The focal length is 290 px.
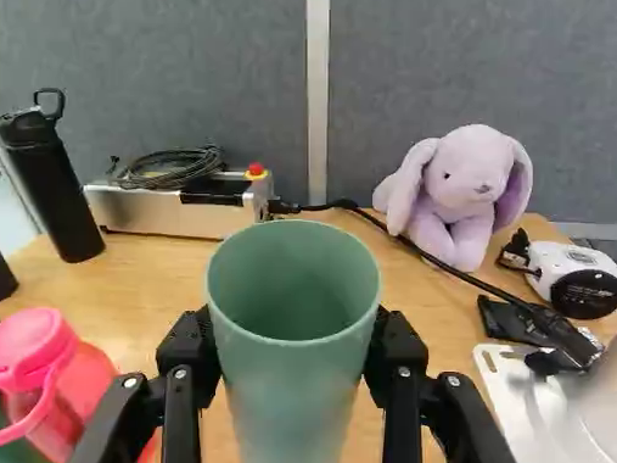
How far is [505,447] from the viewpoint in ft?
0.30

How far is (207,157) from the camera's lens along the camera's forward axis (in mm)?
560

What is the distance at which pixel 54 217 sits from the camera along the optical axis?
1.425ft

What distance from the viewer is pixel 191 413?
0.10 m

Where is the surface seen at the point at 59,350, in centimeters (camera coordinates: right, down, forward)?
(-15.2, 7.3, 16.5)

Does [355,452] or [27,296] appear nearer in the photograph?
[355,452]

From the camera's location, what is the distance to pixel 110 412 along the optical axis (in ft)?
0.32

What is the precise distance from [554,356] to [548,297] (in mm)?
118

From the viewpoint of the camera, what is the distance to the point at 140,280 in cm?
44.4

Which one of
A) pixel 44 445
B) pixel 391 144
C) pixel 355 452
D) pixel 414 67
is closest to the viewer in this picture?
pixel 44 445

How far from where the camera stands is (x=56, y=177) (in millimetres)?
416

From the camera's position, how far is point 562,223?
680 millimetres

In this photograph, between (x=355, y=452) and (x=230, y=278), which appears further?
(x=355, y=452)

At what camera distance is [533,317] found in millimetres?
338

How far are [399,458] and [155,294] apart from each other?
419 mm

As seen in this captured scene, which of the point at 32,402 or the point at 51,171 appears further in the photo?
the point at 51,171

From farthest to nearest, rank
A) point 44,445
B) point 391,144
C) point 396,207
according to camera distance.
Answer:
point 391,144 → point 396,207 → point 44,445

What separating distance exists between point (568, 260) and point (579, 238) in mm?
411

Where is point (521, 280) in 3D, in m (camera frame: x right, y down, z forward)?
(0.315, 0.074, 0.438)

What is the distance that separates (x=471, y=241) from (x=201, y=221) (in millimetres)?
449

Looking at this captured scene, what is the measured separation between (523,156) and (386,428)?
456 mm

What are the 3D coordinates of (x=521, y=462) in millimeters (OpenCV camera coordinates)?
(178, 193, 235)

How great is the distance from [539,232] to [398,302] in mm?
354
